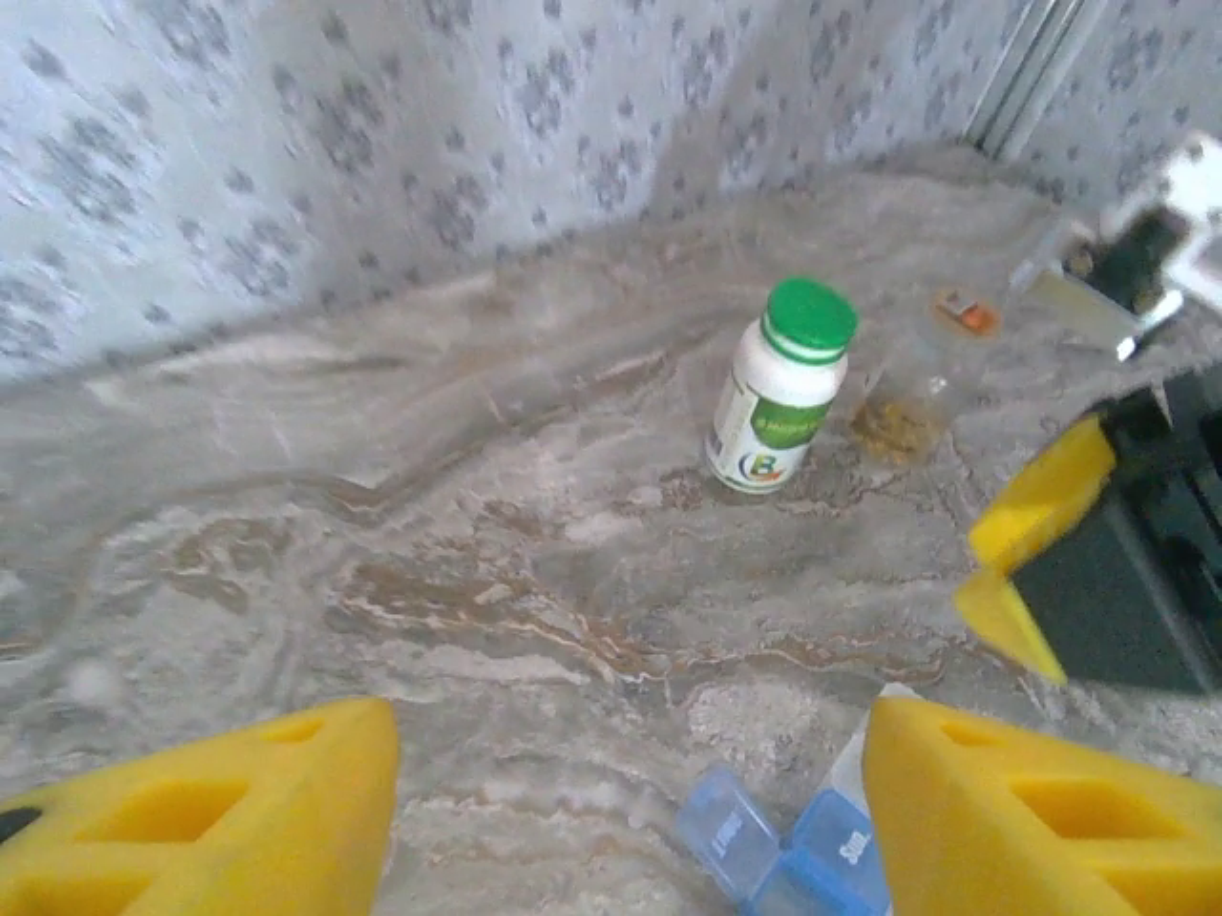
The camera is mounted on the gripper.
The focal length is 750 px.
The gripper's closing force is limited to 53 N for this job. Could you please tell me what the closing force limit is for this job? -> The closing force limit for this job is 53 N.
Exceeds 9 centimeters in width: the green-capped bottle near (778,392)? Return a boolean. -> False
Guess the length of the green-capped bottle near (778,392). -> I make the green-capped bottle near (778,392) about 11.3 centimeters.
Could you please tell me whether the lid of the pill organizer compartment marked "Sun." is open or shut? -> Open
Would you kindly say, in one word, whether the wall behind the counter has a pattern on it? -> Yes
Depth of the green-capped bottle near (778,392) from the viewer? -> The depth is 33.5 centimeters.
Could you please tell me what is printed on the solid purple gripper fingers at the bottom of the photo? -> The gripper fingers at the bottom are yellow rather than purple, and they have cut-out openings with no printing visible.
